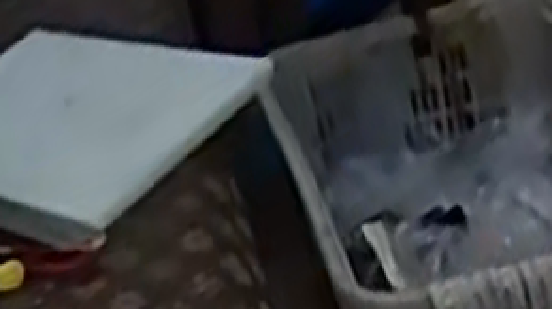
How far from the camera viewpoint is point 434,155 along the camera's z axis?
1.956 metres

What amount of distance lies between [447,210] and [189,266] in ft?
3.702

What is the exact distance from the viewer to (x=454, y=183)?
191.3 centimetres

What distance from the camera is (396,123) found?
1.980m

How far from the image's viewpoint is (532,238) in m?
1.841

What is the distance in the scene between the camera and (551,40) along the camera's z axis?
1.973m

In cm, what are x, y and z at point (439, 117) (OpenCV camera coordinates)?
(24.9, -5.5, 201.8)

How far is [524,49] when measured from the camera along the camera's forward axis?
6.502 feet

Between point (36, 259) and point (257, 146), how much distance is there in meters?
0.705

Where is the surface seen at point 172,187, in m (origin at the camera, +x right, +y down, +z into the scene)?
(-0.070, 0.022, 0.876)

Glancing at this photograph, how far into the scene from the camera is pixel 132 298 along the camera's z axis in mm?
764

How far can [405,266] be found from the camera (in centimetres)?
169.1

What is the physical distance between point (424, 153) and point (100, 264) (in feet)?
3.965

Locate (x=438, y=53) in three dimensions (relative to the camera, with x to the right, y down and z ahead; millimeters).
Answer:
(251, -156, 2064)

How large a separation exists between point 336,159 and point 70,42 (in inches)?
38.06

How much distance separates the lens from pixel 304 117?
6.221 feet
